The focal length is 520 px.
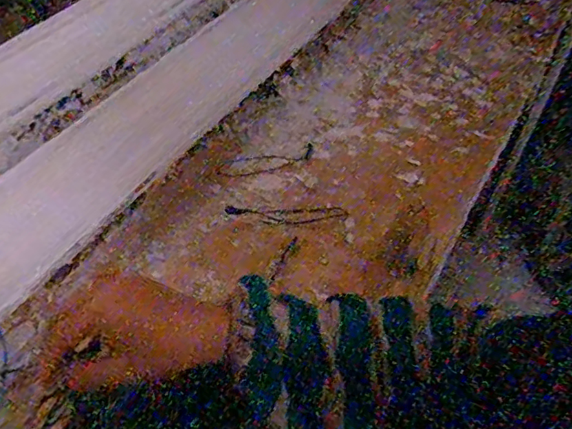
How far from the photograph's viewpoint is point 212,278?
51.2cm

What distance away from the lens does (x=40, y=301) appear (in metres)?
0.482

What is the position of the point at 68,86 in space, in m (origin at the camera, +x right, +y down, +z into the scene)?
(-0.282, -0.166, 0.671)

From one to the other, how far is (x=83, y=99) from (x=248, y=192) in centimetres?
27.1

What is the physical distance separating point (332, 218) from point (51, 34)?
0.465 m

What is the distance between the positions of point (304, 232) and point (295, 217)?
0.021m

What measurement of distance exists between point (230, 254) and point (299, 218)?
85 millimetres

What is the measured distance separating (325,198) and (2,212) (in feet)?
1.234

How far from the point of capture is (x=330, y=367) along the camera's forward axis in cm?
41.5

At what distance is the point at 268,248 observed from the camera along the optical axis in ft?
1.767

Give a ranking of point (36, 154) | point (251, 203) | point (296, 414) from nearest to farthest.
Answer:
point (296, 414), point (251, 203), point (36, 154)

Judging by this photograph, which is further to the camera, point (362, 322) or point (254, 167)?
point (254, 167)

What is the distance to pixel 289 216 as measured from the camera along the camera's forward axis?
56.0 centimetres

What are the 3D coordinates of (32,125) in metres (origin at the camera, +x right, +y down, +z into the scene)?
(-0.308, -0.108, 0.628)

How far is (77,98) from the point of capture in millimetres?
672

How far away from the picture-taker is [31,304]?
480 mm

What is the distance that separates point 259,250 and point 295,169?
0.129 m

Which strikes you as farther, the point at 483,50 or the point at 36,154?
the point at 36,154

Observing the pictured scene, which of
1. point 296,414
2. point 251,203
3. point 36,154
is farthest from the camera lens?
point 36,154

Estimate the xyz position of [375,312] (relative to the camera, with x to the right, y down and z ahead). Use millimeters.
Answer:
(72, 79, 415)

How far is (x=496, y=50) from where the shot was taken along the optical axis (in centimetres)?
42.0

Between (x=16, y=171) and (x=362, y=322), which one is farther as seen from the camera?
(x=16, y=171)

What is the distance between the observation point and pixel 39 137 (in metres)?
0.635
